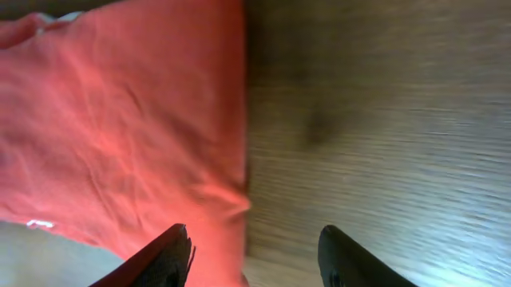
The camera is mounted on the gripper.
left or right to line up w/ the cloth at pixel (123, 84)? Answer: Looks like left.
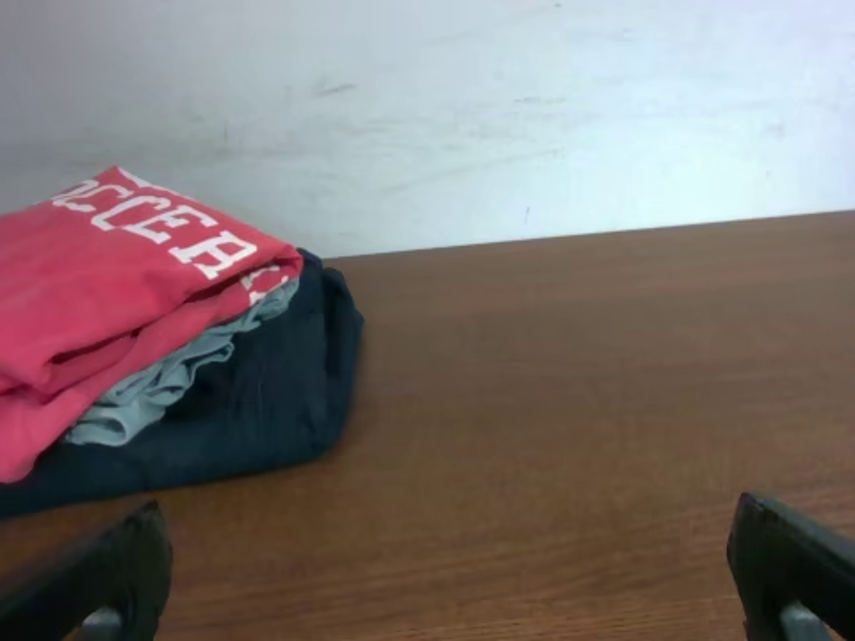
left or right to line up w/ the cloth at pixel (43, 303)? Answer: Looks like left.
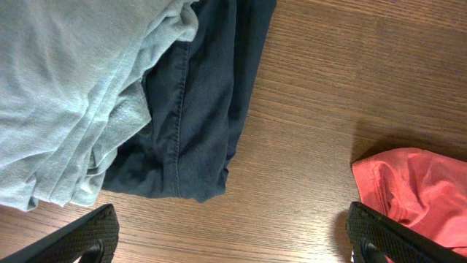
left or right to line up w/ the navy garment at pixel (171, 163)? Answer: Looks like left.
